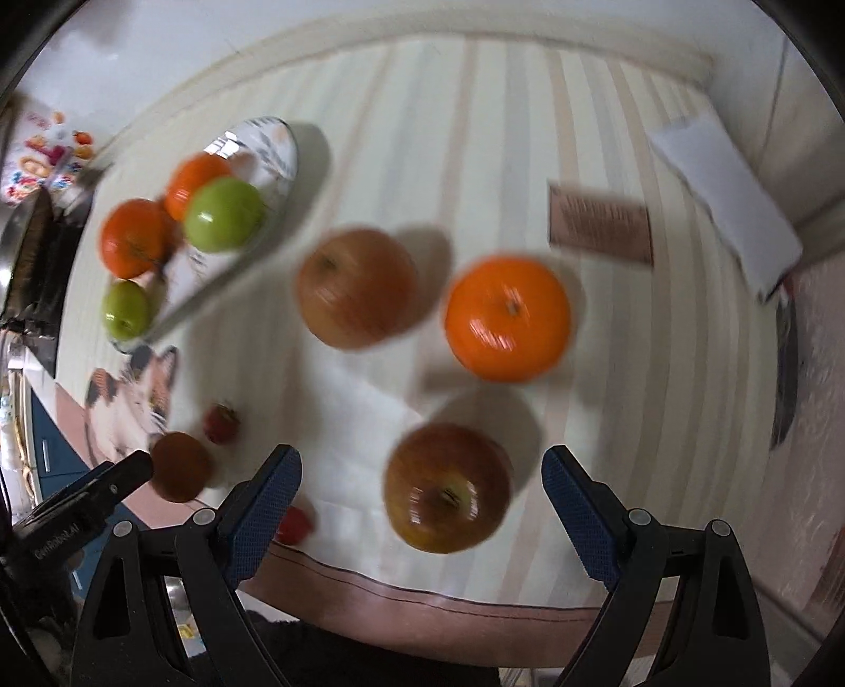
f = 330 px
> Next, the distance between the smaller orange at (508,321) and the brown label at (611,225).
That's roughly 114 millimetres.
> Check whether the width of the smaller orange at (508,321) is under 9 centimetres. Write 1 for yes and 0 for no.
1
